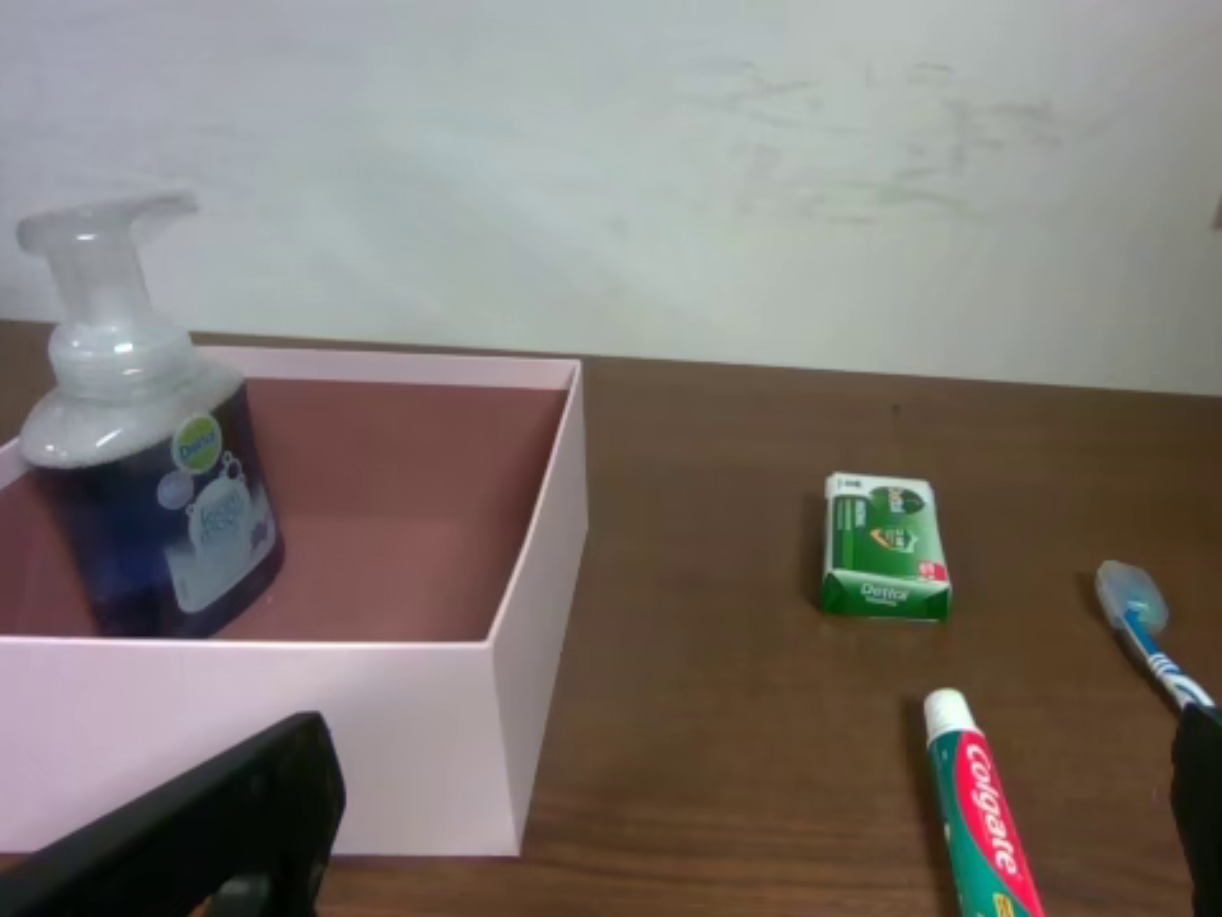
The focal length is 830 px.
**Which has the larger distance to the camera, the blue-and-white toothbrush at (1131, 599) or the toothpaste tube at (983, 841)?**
The blue-and-white toothbrush.

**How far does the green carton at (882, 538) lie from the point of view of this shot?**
15.2 in.

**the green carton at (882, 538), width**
2.1 in.

